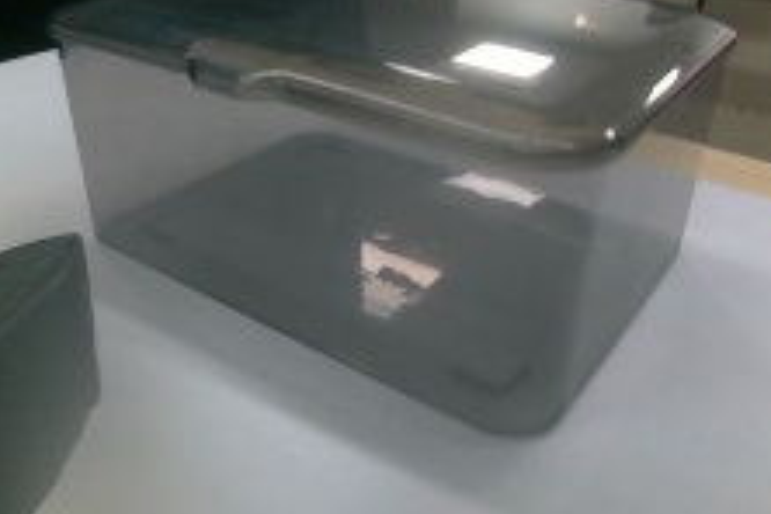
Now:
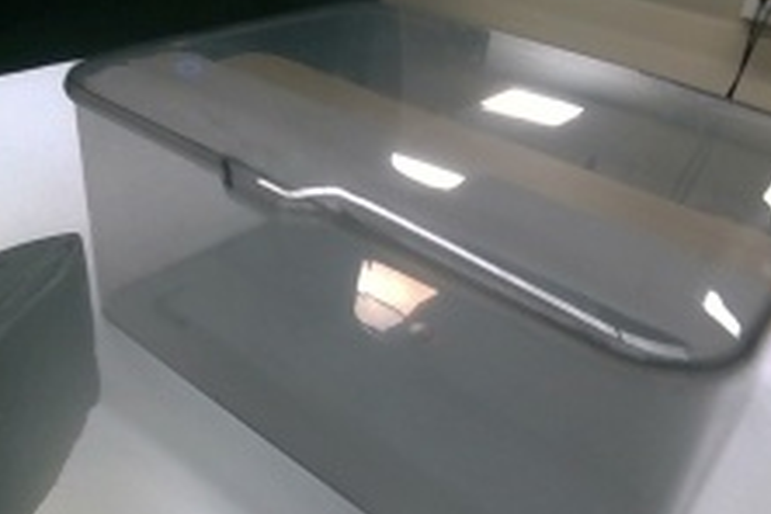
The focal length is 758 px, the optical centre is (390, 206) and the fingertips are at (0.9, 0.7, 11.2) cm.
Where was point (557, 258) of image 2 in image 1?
[473, 97]
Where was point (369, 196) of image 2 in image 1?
[317, 74]
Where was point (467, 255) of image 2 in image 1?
[400, 105]
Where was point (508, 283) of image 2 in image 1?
[434, 119]
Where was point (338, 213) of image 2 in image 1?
[288, 88]
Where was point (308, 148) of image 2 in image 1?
[262, 45]
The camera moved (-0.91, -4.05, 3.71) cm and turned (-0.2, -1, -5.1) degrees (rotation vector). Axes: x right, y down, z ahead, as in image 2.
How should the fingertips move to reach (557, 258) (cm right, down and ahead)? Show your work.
Match in image 1: (473, 97)
Lens distortion: small
With the camera's turn undone = (473, 97) rotated by (0.2, 1, 5.1) degrees = (496, 102)
Parallax in y = 102 − 258 = -156 px
Pixels from centre = 102 − 206 = -104 px
Depth = (focal length × move down − pixels from centre × move ahead) ÷ parallax = (758 × (-4.05) − (-104) × 3.71) ÷ (-156) = (-3069.9 − (-385.84)) ÷ (-156) = -2684.06 ÷ (-156) = 17.2 cm
Right of the camera = (x − centre x) × depth ÷ focal length = (557 − 390) × 17.2 ÷ 758 = 3.8 cm
Down from the camera = (y − centre y) × depth ÷ focal length = (258 − 206) × 17.2 ÷ 758 = 1.2 cm
From the fingertips = (right, down, depth) − fingertips = (3.8, 1.2, 17.2) − (0.9, 0.7, 11.2) = (2.9, 0.5, 6.0) cm
Between the fingers? no
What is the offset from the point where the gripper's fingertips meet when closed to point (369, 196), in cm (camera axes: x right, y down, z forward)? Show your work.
Match in image 1: (317, 74)
Lens distortion: small
With the camera's turn undone = (317, 74) rotated by (0.2, 1, 5.1) degrees = (342, 66)
Parallax in y = 66 − 196 = -130 px
Pixels from centre = 66 − 206 = -140 px
Depth = (focal length × move down − pixels from centre × move ahead) ÷ parallax = (758 × (-4.05) − (-140) × 3.71) ÷ (-130) = (-3069.9 − (-519.4)) ÷ (-130) = -2550.5 ÷ (-130) = 19.6 cm
Right of the camera = (x − centre x) × depth ÷ focal length = (369 − 390) × 19.6 ÷ 758 = -0.5 cm
Down from the camera = (y − centre y) × depth ÷ focal length = (196 − 206) × 19.6 ÷ 758 = -0.3 cm
From the fingertips = (right, down, depth) − fingertips = (-0.5, -0.3, 19.6) − (0.9, 0.7, 11.2) = (-1.4, -1.0, 8.4) cm
Between the fingers? no
